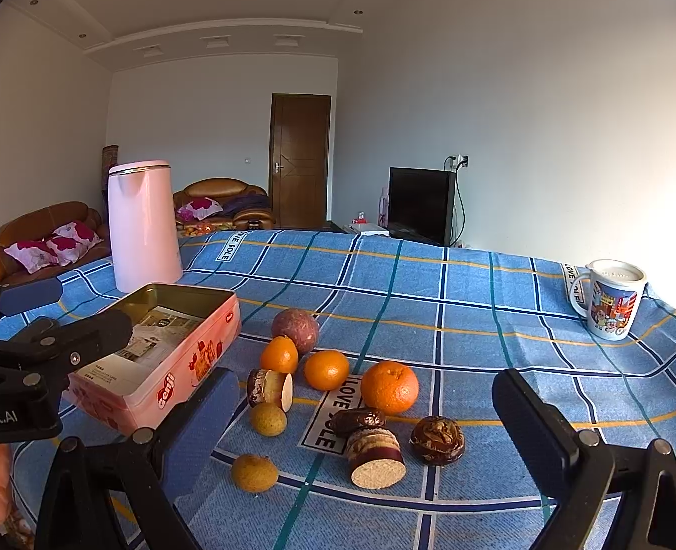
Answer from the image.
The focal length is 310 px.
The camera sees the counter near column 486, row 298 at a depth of 16 inches.
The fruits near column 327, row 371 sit 10 inches from the camera.
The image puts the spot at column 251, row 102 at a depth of 148 inches.
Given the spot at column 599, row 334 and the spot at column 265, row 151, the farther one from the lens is the spot at column 265, row 151.
